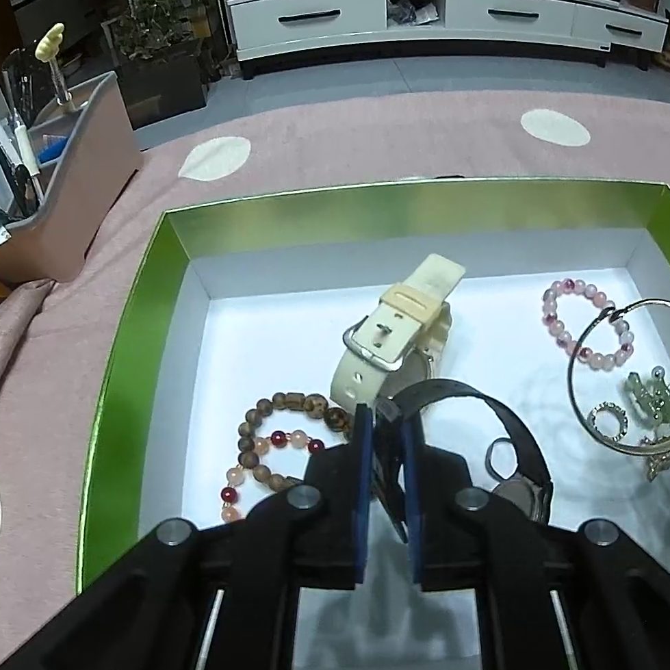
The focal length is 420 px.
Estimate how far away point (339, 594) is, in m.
0.146
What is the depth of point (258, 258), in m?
0.214
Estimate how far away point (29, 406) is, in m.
0.195
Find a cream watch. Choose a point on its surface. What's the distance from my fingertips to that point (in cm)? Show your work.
Where the fingertips would meet: at (383, 418), depth: about 13.1 cm
Cream watch: at (393, 349), depth: about 15.2 cm
Forward = object depth - fingertip depth = 15.2 - 13.1 = 2.1 cm
Right of the fingertips: about 0.4 cm
Down from the fingertips: about -2.0 cm
Distance = sqrt(forward^2 + right^2 + down^2) = sqrt(2.1^2 + 0.4^2 + (-2.0)^2) = 2.9 cm
